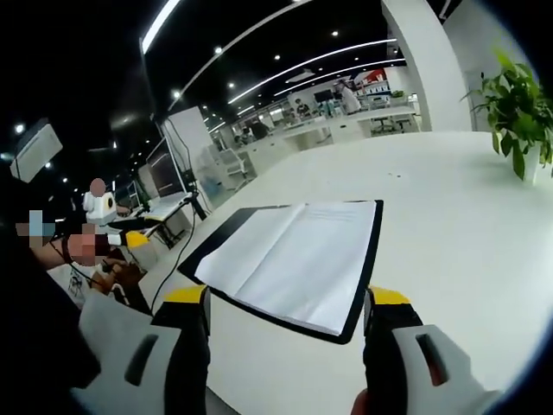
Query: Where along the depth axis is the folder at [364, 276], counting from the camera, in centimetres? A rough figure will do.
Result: approx. 24 centimetres
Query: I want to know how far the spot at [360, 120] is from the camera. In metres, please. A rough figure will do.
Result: approx. 2.02 metres
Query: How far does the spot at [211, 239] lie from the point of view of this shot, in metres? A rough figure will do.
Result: approx. 0.54 metres
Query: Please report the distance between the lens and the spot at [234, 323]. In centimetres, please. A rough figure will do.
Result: approx. 24 centimetres
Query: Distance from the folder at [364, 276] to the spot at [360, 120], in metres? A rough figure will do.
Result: approx. 2.36 metres
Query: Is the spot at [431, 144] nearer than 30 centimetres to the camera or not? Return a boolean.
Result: false
